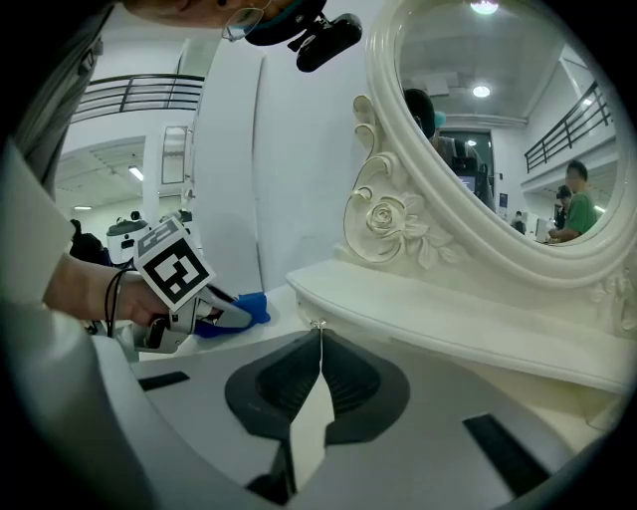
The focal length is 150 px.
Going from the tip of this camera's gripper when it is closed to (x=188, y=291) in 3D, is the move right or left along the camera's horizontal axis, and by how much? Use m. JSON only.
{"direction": "left", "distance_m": 0.131}

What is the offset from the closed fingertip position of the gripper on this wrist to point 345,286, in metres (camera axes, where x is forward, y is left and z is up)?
(0.111, -0.045, 0.007)

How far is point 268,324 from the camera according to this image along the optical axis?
0.266 m

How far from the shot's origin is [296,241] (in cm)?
48.2

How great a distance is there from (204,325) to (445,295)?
1.213 ft

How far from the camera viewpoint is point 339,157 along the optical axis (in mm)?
309

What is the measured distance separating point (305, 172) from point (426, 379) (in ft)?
1.668

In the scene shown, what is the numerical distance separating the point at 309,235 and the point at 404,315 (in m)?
0.336

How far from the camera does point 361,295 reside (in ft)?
0.634

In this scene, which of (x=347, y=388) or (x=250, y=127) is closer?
(x=347, y=388)

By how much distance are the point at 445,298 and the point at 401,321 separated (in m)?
0.098

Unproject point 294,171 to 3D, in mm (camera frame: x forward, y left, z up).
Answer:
(424, 80, 258)

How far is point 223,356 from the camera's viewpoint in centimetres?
18.4

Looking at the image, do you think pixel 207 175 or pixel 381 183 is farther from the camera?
pixel 207 175

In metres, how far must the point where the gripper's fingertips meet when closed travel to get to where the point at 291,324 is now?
0.183

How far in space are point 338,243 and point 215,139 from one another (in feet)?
2.143

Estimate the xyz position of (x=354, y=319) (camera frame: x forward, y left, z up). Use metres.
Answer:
(0.156, -0.038, -0.070)

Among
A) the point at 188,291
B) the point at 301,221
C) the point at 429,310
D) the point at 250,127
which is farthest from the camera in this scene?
the point at 250,127

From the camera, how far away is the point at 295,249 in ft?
1.616

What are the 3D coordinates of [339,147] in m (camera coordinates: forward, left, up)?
(0.302, -0.046, 0.249)

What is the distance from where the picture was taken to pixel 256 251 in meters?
0.693

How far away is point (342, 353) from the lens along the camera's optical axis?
8.0cm

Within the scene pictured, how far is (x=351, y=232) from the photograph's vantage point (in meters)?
0.285

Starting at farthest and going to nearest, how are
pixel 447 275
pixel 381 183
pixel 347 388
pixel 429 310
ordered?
pixel 381 183
pixel 447 275
pixel 429 310
pixel 347 388

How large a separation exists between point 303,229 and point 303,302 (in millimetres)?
257

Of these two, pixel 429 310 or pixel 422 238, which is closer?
pixel 429 310

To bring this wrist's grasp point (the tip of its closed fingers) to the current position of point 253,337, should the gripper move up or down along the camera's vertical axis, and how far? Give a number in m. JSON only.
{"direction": "down", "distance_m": 0.090}
